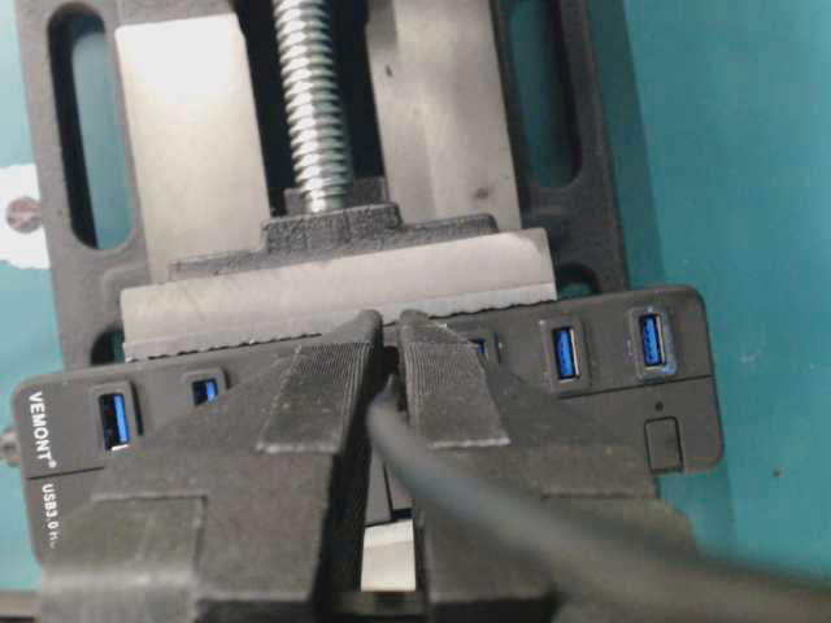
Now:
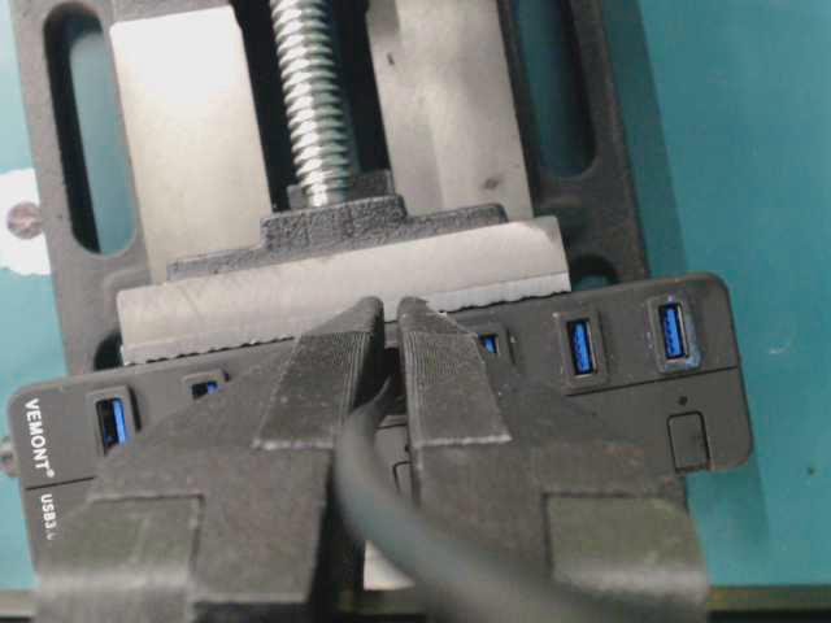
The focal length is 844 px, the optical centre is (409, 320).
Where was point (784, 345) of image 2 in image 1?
[755, 354]
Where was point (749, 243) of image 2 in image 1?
[724, 256]
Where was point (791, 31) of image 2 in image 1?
[768, 58]
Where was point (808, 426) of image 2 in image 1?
[775, 430]
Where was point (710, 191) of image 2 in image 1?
[689, 205]
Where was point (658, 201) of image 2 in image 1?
[640, 214]
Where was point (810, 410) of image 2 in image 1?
[778, 416]
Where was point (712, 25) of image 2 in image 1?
[694, 49]
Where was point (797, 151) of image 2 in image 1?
[771, 170]
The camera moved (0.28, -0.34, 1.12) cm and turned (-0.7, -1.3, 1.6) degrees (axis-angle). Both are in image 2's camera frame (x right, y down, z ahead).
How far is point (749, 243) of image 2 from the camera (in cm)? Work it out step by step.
Match in image 1: (724, 256)
Lens distortion: small
Without the rotation = (724, 256) rotated by (0.7, 1.3, -1.6) degrees = (744, 236)
Disparity in y = 236 − 243 = -7 px, too small to triangulate
Depth ≈ 23.8 cm
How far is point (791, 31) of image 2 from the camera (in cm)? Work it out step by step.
Match in image 1: (768, 58)
Lens distortion: small
Without the rotation = (768, 58) rotated by (0.7, 1.3, -1.6) degrees = (785, 34)
Disparity in x = 785 − 791 = -6 px, too small to triangulate
Depth ≈ 23.6 cm
